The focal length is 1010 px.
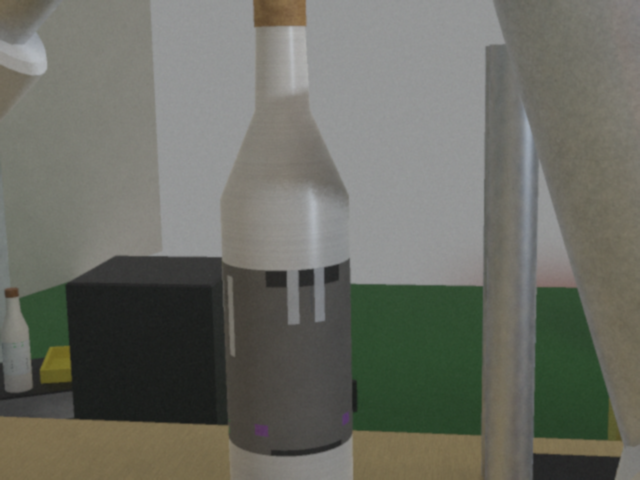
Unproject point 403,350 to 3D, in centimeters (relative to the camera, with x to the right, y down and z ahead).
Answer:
(33.1, 43.8, 398.5)

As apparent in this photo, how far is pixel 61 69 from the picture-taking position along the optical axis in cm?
516.9

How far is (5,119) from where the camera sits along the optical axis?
189.88 inches

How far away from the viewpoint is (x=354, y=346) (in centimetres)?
405.2

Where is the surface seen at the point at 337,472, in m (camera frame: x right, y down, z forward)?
(0.010, 0.138, 0.596)

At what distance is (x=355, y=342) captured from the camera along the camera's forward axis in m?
4.11

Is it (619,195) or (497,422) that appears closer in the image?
(619,195)

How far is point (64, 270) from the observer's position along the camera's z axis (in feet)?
17.34

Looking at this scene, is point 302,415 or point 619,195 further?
point 302,415

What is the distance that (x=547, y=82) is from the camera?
0.727 feet

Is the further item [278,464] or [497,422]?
[278,464]

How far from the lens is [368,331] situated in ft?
13.99

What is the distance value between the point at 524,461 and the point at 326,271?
0.18m

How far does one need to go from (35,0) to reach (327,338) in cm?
29.6

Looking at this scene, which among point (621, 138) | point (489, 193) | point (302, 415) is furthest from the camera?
point (302, 415)

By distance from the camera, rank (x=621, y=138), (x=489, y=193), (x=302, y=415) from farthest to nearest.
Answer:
(x=302, y=415) → (x=489, y=193) → (x=621, y=138)

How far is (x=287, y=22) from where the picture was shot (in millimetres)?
560

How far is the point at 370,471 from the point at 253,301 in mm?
161

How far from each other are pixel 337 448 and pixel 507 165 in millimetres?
253

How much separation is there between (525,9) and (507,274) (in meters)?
0.20

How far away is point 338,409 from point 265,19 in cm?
22.8

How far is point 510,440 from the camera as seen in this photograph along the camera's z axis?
0.42 meters

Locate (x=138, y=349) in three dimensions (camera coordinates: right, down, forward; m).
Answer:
(-0.304, 0.183, 1.686)
